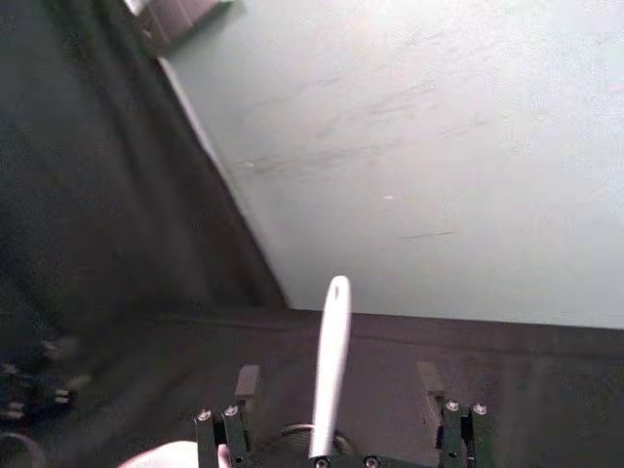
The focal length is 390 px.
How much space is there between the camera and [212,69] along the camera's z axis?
2.643 ft

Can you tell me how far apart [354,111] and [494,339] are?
1.498ft

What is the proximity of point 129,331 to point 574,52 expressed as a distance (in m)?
0.825

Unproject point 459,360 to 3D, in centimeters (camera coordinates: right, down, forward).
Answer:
(14.6, 12.4, 37.7)

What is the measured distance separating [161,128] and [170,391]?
0.587 m

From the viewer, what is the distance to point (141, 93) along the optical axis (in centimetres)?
83.7

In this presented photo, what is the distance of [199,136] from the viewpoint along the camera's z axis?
0.917m

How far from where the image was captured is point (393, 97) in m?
0.631

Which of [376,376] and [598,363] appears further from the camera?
[376,376]

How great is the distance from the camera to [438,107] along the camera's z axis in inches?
23.64

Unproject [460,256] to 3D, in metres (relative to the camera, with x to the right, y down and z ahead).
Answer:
(0.284, 0.042, 0.729)

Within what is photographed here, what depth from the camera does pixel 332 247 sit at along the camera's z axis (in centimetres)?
90.7

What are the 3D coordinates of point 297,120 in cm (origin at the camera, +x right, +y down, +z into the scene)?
(-2.7, -22.6, 75.8)

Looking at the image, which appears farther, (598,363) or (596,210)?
(596,210)

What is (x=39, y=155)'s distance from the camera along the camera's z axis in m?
0.760

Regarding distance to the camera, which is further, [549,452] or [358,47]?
[358,47]

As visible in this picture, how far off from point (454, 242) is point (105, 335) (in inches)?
27.36

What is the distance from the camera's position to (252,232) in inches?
40.56

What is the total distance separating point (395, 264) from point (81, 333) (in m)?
0.679

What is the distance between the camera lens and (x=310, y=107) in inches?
28.62

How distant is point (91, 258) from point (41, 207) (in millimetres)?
142

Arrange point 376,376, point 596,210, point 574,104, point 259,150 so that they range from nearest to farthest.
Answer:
point 376,376
point 574,104
point 596,210
point 259,150

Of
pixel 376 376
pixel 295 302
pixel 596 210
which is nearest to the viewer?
pixel 376 376
